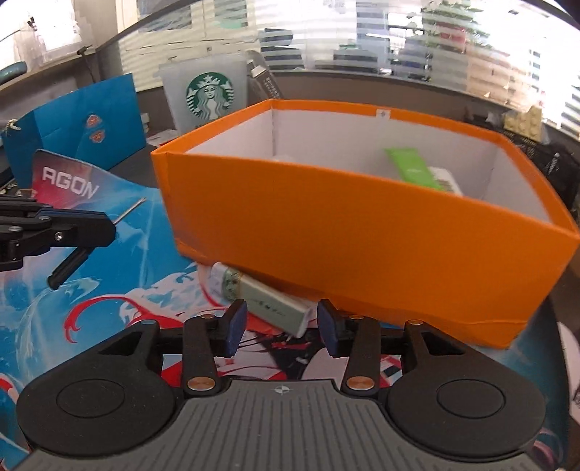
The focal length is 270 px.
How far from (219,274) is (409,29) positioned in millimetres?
442

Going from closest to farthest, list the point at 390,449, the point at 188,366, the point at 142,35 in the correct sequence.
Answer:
the point at 390,449 < the point at 188,366 < the point at 142,35

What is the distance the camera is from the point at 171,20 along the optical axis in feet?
1.51

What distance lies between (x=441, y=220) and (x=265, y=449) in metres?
0.12

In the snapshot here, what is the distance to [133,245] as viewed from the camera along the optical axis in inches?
10.47

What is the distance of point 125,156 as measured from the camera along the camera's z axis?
52.3cm

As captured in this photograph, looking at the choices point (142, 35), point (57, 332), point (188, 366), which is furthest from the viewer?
point (142, 35)

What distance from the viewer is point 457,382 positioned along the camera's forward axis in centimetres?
4.9

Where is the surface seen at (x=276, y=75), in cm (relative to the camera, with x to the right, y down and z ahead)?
(-0.6, -31.4, 44.5)

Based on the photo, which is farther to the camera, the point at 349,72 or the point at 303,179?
the point at 349,72

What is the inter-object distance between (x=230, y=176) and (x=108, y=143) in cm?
48.8

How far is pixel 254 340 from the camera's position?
0.17 meters

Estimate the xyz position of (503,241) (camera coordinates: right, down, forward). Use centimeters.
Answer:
(10.9, 0.1, 9.9)

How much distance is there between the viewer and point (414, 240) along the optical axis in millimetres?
124

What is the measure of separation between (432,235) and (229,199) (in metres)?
0.12

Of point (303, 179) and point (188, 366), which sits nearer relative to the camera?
point (188, 366)

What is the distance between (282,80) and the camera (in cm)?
44.5

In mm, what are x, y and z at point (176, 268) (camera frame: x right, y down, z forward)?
(-94, 25, 234)

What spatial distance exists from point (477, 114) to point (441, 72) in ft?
0.28

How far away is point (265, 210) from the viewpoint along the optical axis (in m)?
0.16

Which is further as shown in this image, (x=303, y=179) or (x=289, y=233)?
(x=289, y=233)

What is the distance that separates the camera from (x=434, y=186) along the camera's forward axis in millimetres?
179

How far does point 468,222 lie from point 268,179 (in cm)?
10.6
